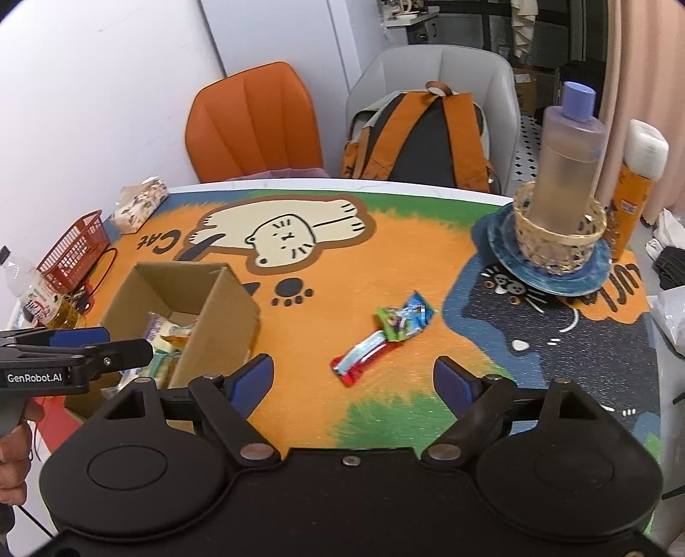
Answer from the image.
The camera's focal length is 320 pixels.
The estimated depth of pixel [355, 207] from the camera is 19 inches.
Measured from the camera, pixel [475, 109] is 23 inches away.
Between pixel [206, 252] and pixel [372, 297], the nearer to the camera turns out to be pixel [372, 297].
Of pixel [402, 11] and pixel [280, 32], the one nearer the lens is pixel [280, 32].
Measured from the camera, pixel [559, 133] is 9 inches away.
